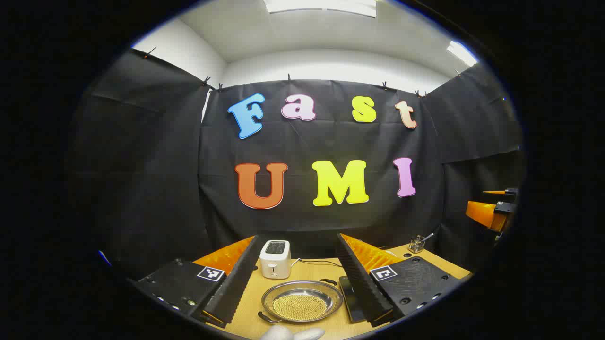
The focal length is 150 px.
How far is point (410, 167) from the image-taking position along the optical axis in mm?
841

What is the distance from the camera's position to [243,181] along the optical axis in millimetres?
816

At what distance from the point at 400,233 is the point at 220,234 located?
3.809ft

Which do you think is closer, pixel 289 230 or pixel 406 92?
pixel 289 230

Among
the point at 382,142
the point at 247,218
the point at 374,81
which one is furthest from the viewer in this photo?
the point at 374,81

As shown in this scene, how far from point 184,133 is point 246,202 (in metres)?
0.65

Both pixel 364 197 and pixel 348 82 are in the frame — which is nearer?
pixel 364 197

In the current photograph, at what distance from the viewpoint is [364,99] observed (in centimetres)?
97.6

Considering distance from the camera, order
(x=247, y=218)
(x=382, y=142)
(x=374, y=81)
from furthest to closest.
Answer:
(x=374, y=81) > (x=382, y=142) > (x=247, y=218)

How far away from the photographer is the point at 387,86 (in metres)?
1.06

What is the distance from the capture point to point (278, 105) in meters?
0.93

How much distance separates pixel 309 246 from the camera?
79.2cm

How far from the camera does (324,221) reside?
0.82 meters

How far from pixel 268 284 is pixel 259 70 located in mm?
1869

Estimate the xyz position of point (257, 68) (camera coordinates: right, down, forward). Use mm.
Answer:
(-453, -1222, 1164)

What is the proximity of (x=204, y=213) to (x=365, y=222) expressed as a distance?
973 millimetres

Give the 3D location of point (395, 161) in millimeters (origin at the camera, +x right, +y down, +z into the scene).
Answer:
(613, -82, 855)

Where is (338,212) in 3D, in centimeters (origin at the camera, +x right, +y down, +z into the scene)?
(21.0, 26.2, 82.6)

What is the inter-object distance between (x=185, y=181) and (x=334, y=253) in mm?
1010

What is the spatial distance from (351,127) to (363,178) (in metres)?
0.38

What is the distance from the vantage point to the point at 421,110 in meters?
0.87

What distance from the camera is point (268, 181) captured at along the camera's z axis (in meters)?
0.84

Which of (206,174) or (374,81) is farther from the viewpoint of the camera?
(374,81)
